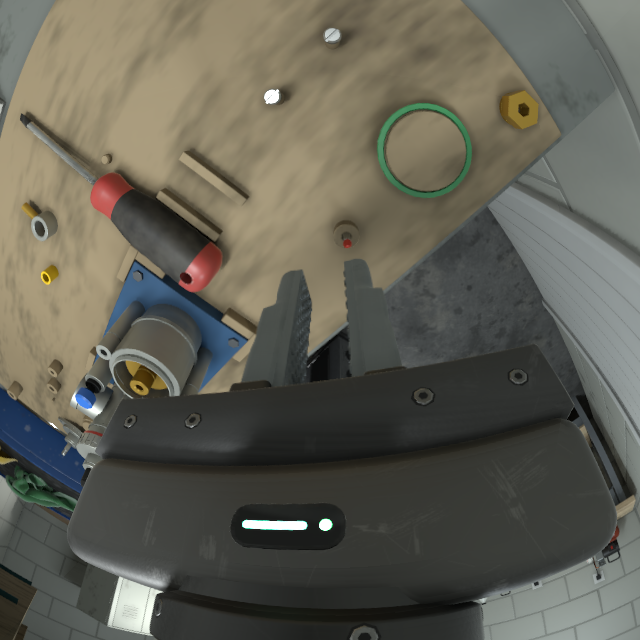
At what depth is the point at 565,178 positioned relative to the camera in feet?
1.059

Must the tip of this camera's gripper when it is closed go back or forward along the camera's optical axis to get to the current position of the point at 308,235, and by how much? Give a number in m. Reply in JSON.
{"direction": "forward", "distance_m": 0.044}

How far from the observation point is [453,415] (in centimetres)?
5.3

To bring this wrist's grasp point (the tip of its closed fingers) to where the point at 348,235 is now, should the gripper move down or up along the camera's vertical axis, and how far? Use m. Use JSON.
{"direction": "up", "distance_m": 0.032}

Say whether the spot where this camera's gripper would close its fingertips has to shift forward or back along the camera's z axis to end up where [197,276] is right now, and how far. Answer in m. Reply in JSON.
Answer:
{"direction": "forward", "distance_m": 0.027}

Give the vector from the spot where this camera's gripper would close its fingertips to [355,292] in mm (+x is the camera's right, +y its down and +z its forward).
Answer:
(10, 8, -34)

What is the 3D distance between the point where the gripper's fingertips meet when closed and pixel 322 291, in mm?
68

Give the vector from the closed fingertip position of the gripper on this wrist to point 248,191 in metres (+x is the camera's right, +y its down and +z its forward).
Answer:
(-0.047, -0.060, 0.027)

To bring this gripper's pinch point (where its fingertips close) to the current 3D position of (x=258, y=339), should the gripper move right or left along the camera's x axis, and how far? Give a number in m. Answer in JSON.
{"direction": "left", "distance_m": 0.025}

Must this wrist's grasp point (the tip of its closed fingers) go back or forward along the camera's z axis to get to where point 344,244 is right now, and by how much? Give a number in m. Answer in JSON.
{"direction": "forward", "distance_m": 0.023}

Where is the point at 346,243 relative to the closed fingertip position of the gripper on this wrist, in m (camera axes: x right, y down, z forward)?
(0.011, -0.025, 0.022)

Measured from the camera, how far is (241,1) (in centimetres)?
10.7

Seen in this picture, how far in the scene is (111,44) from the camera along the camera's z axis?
113mm

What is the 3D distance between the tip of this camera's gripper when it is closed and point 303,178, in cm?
7.0

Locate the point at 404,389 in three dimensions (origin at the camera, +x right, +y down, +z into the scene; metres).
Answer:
(0.017, 0.014, 0.061)

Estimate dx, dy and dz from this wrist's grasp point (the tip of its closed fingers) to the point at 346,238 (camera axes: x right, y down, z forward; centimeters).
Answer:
(1.2, -2.9, 2.5)

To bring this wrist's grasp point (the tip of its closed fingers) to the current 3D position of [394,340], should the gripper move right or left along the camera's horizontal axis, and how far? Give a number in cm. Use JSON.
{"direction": "right", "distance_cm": 1.9}

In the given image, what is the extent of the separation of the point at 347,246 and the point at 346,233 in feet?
0.047
